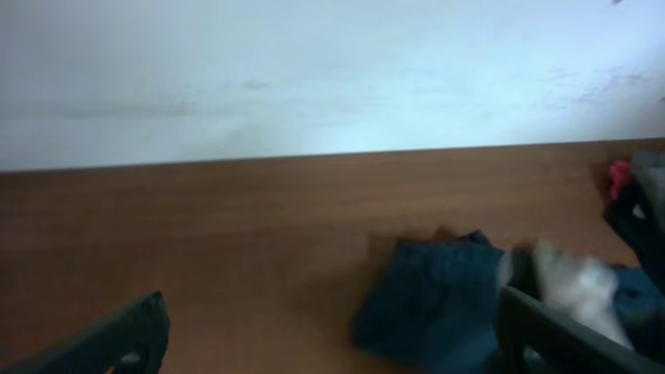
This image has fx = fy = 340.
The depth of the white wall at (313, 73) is 504 mm.
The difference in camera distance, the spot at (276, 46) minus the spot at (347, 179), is -189 mm.
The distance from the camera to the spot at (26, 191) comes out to 536 mm.
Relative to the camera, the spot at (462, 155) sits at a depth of 728 mm.
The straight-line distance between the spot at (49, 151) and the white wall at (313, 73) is 440 mm.
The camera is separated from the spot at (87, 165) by 576 mm.
